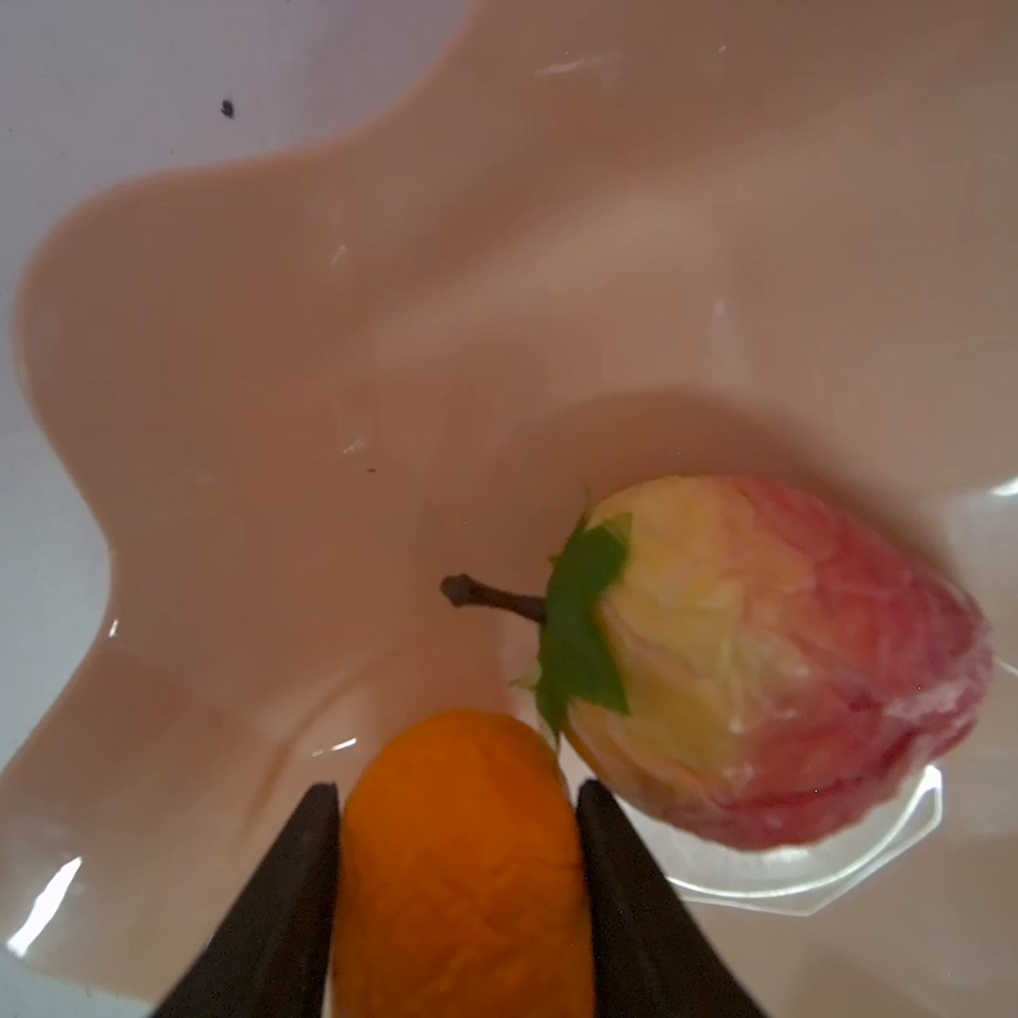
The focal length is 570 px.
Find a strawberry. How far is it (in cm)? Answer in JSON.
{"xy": [761, 662], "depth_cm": 7.2}
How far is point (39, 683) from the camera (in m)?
0.187
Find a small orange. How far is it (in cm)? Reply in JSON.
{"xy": [462, 882], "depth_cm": 7.3}
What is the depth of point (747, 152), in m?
0.078
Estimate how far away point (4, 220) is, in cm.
16.3
